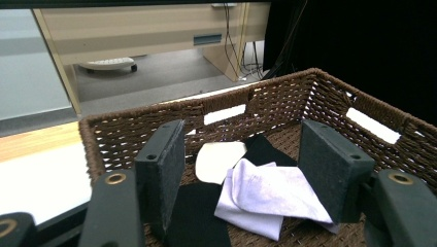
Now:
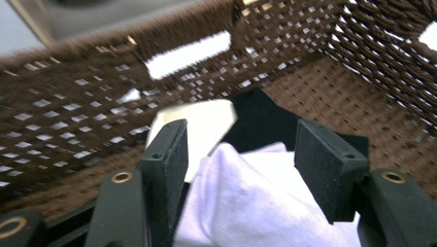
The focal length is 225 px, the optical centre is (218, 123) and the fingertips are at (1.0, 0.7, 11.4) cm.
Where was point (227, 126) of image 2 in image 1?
[241, 155]
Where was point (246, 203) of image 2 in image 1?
[256, 183]
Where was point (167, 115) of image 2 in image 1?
[207, 146]
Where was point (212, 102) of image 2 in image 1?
[232, 142]
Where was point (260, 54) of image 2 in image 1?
[261, 117]
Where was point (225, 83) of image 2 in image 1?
[240, 133]
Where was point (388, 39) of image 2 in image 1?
[332, 114]
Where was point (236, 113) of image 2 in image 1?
[246, 148]
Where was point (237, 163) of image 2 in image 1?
[251, 165]
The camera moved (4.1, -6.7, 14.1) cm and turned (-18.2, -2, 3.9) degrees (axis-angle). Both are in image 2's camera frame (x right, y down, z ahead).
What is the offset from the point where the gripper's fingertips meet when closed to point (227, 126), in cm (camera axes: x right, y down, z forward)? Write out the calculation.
Match in image 1: (241, 155)
Lens distortion: small
Without the rotation = (241, 155) rotated by (18.2, 2, -3.9) degrees = (249, 81)
Shift in y = 81 - 126 = -45 px
Pixels from centre = 81 - 123 = -42 px
Depth = (focal length * move down - pixels from centre * move ahead) / shift = (225 * (-6.7) - (-42) * 14.1) / (-45) = (-1507.5 - (-592.2)) / (-45) = -915.3 / (-45) = 20.3 cm
Right of the camera = (x - centre x) * depth / focal length = (227 - 218) * 20.3 / 225 = 0.8 cm
Down from the camera = (y - centre y) * depth / focal length = (126 - 123) * 20.3 / 225 = 0.3 cm
Offset = (right, down, depth) - fingertips = (0.8, 0.3, 20.3) - (1.0, 0.7, 11.4) = (-0.2, -0.4, 8.9) cm
Between the fingers? no
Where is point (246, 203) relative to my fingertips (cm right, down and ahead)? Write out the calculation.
Match in image 1: (256, 183)
Lens distortion: small
Without the rotation = (256, 183) rotated by (18.2, 2, -3.9) degrees = (264, 107)
Shift in y = 107 - 203 = -96 px
Pixels from centre = 107 - 123 = -16 px
Depth = (focal length * move down - pixels from centre * move ahead) / shift = (225 * (-6.7) - (-16) * 14.1) / (-96) = (-1507.5 - (-225.6)) / (-96) = -1281.9 / (-96) = 13.4 cm
Right of the camera = (x - centre x) * depth / focal length = (246 - 218) * 13.4 / 225 = 1.7 cm
Down from the camera = (y - centre y) * depth / focal length = (203 - 123) * 13.4 / 225 = 4.8 cm
Offset = (right, down, depth) - fingertips = (1.7, 4.8, 13.4) - (1.0, 0.7, 11.4) = (0.7, 4.1, 2.0) cm
Between the fingers? no
